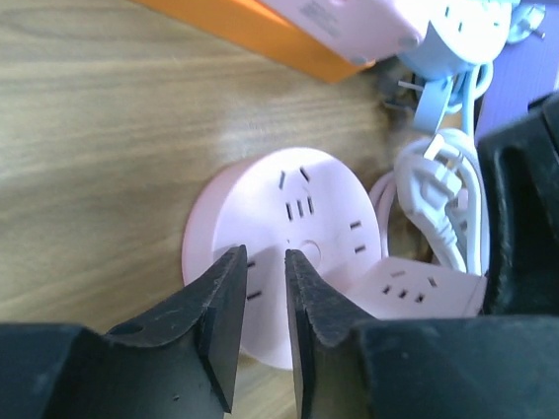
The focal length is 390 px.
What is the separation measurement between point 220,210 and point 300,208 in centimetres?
3.9

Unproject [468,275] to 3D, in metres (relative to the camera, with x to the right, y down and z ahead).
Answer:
(0.073, 0.026, 0.148)

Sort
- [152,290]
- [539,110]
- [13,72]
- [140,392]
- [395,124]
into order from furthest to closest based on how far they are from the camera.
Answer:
[395,124]
[152,290]
[13,72]
[539,110]
[140,392]

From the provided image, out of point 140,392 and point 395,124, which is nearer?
point 140,392

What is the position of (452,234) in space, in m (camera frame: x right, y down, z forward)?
(0.103, 0.015, 0.228)

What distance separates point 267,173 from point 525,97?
25.1 centimetres

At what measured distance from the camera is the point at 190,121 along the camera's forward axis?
0.571 feet

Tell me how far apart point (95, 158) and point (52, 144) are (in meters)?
0.01

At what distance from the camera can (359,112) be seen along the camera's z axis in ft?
0.80

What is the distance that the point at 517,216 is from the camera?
0.07m

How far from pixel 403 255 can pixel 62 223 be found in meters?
0.21

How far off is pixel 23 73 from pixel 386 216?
19.3 cm

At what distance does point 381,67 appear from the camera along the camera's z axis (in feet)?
0.85

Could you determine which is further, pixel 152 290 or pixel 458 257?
pixel 458 257

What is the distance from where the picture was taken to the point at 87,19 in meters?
0.15

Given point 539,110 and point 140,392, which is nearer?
point 140,392

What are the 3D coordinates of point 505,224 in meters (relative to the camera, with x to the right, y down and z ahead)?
(0.044, 0.003, 0.075)

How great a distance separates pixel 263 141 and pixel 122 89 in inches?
2.76

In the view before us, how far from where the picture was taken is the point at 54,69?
0.14m

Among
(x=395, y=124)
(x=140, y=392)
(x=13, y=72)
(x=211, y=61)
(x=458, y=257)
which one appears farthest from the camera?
(x=395, y=124)

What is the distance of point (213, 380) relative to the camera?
3.24 inches

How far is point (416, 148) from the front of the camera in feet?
0.70

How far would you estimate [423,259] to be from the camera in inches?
10.90
